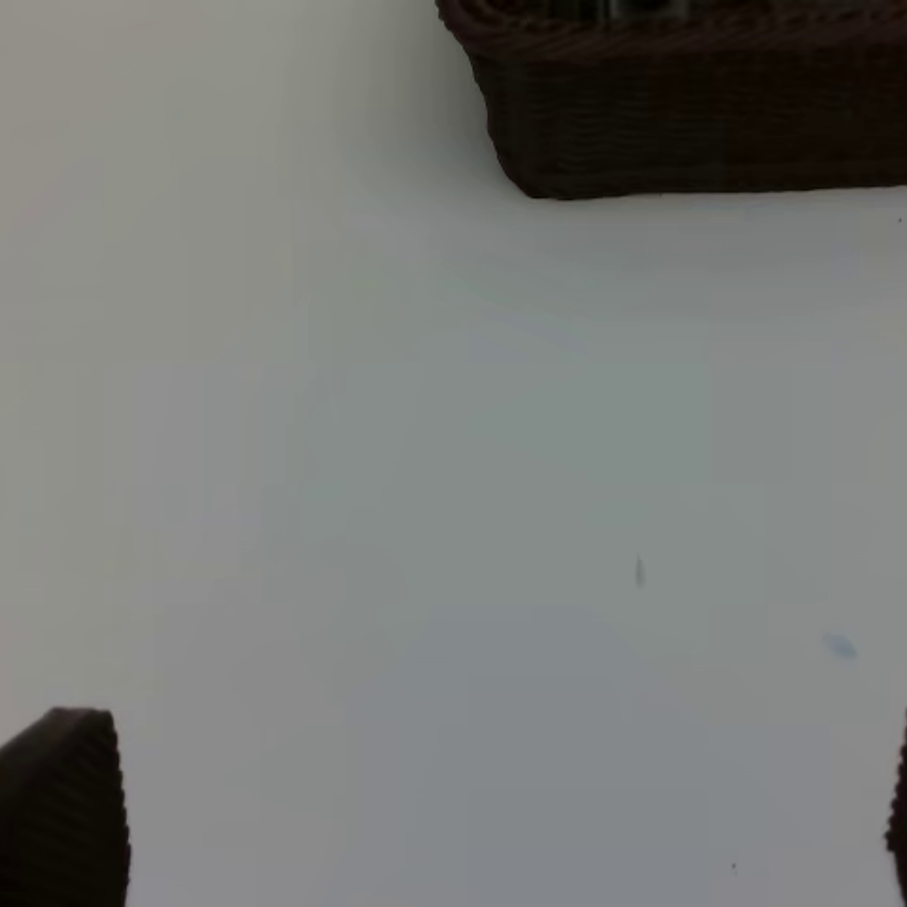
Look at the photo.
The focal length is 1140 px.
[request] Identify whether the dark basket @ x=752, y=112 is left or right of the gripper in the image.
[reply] right
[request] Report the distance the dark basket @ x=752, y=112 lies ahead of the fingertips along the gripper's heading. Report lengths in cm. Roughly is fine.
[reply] 39
